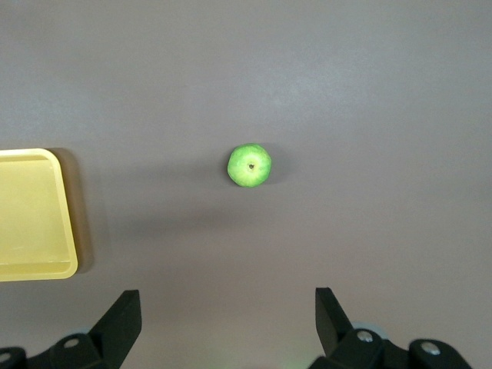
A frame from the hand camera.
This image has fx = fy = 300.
- the apple physical width: 7.3 cm
- estimated depth of the apple: 49.4 cm
